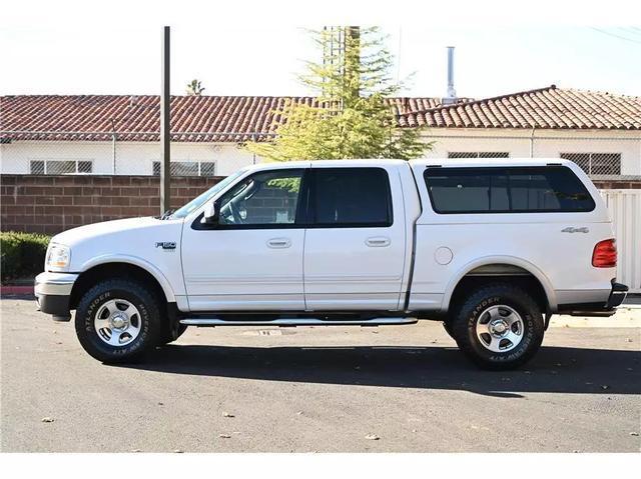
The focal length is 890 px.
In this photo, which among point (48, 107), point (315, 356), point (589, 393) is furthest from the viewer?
point (48, 107)

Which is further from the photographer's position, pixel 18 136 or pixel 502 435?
pixel 18 136

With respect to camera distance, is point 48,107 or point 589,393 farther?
point 48,107

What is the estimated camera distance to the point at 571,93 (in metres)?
27.5

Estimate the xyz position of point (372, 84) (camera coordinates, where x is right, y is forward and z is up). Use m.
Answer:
(0.90, 15.44, 2.70)

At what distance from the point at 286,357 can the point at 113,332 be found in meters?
1.89

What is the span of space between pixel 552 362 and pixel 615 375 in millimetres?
831

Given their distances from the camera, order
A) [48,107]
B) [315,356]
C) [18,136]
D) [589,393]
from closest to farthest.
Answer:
[589,393] < [315,356] < [18,136] < [48,107]

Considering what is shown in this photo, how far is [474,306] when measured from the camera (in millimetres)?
8898

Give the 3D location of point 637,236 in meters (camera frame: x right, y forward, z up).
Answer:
(5.27, 14.74, 0.05)

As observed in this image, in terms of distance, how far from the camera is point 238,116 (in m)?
29.6

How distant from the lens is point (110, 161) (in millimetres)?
25547

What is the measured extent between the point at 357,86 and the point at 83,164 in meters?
12.8

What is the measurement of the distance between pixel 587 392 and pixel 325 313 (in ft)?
8.70

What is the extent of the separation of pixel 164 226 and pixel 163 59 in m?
6.37

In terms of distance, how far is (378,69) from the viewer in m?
15.5

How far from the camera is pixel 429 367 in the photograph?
9180mm

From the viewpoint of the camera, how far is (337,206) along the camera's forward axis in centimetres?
910

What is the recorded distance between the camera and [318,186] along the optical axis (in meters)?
9.16

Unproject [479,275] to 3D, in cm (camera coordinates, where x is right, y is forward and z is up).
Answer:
(162, 904, -37)

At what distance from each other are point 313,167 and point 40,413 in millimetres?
3756

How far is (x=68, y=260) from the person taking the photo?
9062mm

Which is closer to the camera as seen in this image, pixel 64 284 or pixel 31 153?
pixel 64 284
